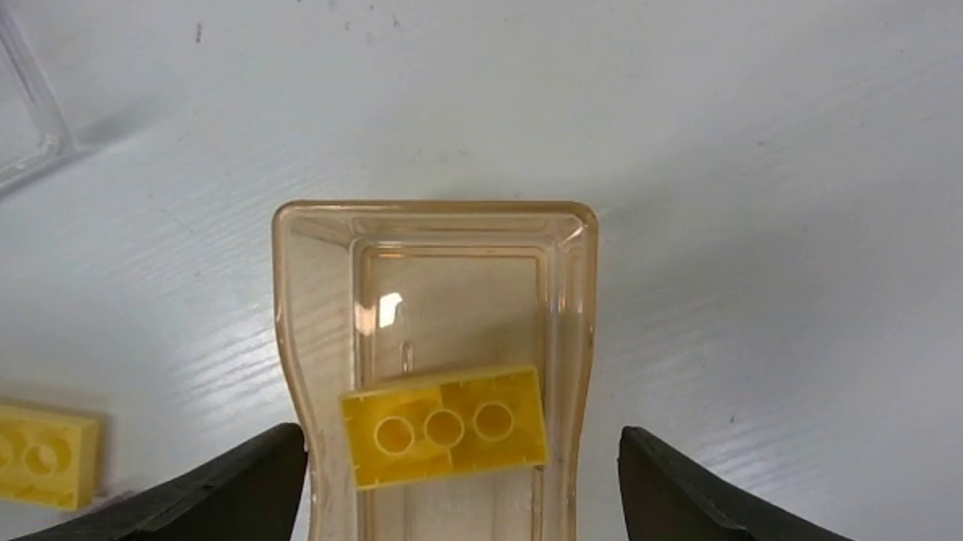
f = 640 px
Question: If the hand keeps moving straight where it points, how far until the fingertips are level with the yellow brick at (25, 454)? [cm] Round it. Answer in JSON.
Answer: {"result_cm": 3}

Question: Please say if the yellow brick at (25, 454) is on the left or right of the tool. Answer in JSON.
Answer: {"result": "left"}

